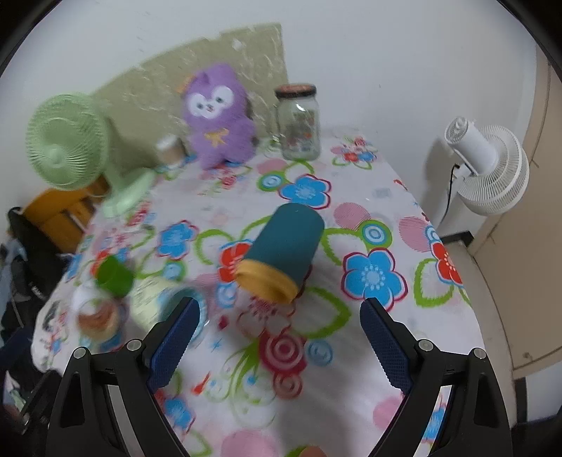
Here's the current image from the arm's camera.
point-to-point distance the purple plush toy at pixel 223,130–the small green cup at pixel 114,276	31.7 cm
the teal cylindrical cup at pixel 272,270 real-world length	11.6 cm
width of the teal cylindrical cup at pixel 272,270 in scene	6.1 cm
farther target (the dark lid, the teal cylindrical cup at pixel 272,270)	The dark lid
